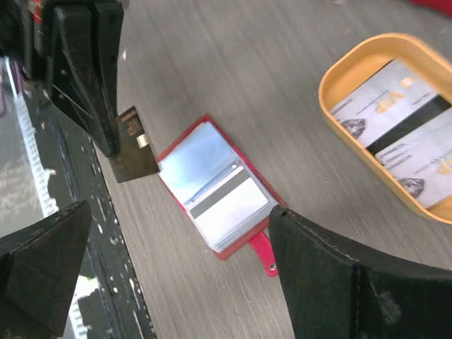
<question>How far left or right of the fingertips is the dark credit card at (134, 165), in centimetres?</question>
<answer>Left 3.9 centimetres</answer>
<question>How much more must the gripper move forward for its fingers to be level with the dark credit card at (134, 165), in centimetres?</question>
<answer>8.9 centimetres</answer>
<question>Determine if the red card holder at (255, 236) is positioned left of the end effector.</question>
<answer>No</answer>
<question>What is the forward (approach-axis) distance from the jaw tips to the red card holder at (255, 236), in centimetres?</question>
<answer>9.0 centimetres</answer>
